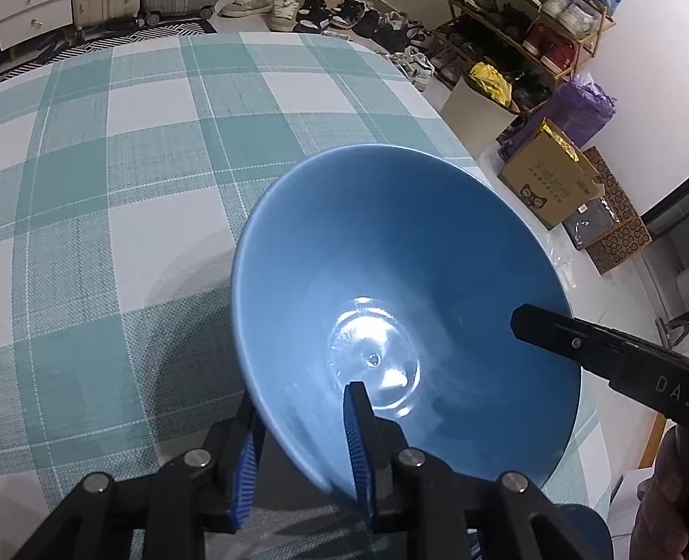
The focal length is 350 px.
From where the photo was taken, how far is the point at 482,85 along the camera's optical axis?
2.959 feet

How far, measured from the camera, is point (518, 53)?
3.784 ft

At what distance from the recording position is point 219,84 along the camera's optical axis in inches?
10.44

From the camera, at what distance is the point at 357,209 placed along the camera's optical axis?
165mm

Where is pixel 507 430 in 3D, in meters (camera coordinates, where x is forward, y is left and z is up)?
(0.148, -0.085, -0.074)

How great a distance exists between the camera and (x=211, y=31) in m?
1.074

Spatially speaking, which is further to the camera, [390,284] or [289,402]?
[390,284]

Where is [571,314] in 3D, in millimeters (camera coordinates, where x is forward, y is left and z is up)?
(154, -122, -16)

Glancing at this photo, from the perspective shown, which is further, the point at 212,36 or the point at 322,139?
the point at 212,36

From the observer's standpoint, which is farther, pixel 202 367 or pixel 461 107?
pixel 461 107

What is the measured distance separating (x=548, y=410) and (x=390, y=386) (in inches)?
3.41

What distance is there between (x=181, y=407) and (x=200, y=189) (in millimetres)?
139

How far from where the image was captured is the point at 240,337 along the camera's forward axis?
0.091 meters

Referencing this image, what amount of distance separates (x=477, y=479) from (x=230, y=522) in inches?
2.36

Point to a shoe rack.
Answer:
(534, 4)

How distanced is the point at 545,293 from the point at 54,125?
1.231 ft

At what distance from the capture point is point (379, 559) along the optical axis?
0.147m

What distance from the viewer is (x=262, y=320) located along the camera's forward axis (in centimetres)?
11.5

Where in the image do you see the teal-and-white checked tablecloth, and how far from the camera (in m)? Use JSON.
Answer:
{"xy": [59, 245], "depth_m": 0.156}

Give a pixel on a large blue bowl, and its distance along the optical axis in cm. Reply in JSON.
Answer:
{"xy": [400, 279], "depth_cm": 19.3}
